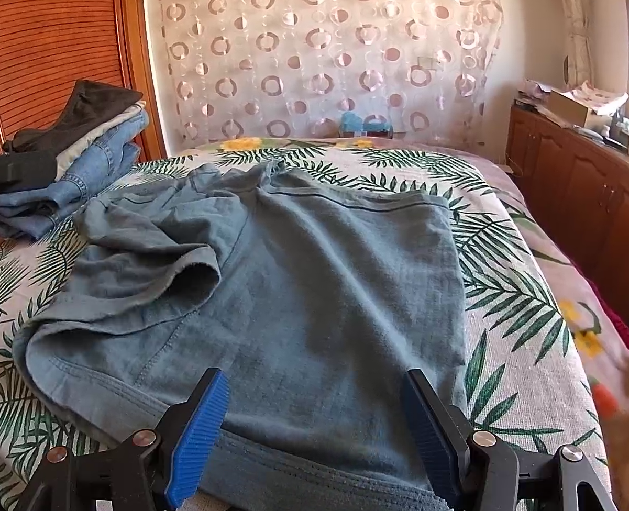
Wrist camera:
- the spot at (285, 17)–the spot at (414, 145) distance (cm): 118
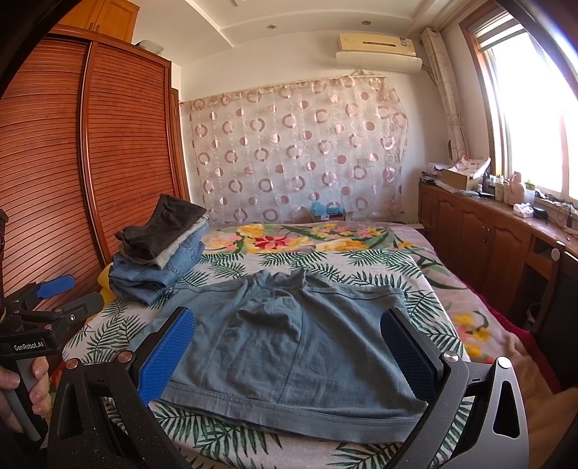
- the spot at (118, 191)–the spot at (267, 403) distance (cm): 107
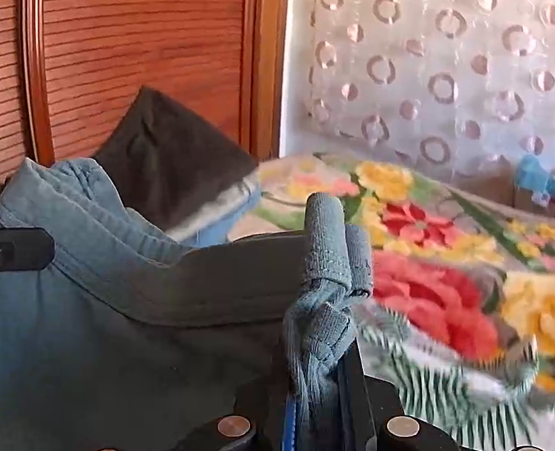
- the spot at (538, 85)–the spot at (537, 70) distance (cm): 7
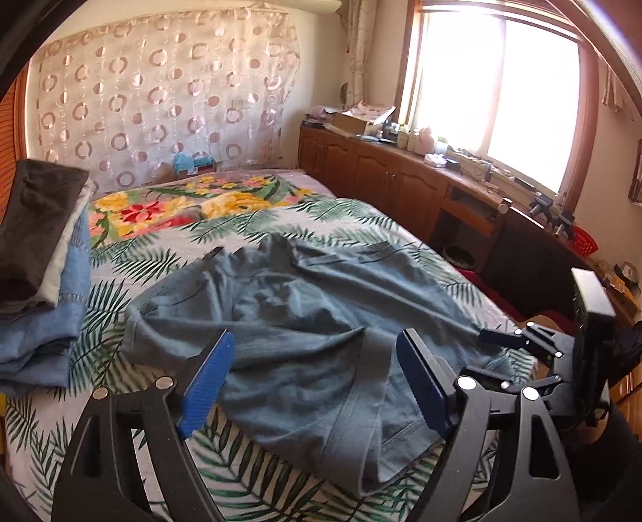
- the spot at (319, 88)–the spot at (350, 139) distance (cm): 73
